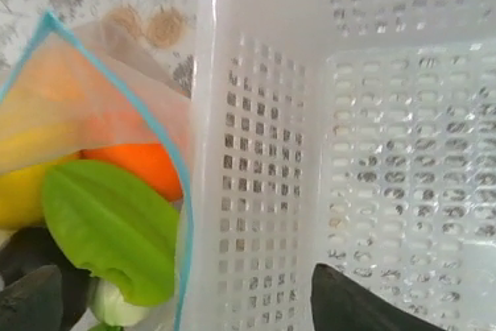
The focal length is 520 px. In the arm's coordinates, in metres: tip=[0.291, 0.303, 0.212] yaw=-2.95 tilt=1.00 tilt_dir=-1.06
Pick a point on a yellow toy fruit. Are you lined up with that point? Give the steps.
Yellow toy fruit: pixel (3, 201)
Going straight down, the gripper lands at: (326, 259)
Offset right in the picture ≈ -0.148 m
Offset up in the picture ≈ 0.033 m
Picture right, in the arm's axes = (cos(yaw), sin(yaw)) = (cos(-2.95), sin(-2.95)) = (-0.982, -0.190)
Picture up, in the arm's axes = (-sin(yaw), cos(yaw)) = (0.190, -0.982)
Move = offset right · picture right + offset up · picture up = -0.148 · (-0.982, -0.190) + 0.033 · (0.190, -0.982) = (0.152, -0.004) m
Target = tip + move = (0.291, 0.303) + (0.152, -0.004) = (0.443, 0.299) m
Distance to move = √(0.152² + (-0.004)²) = 0.152 m
Lined up (within 0.02 m)? 0.152 ≥ 0.02, so no
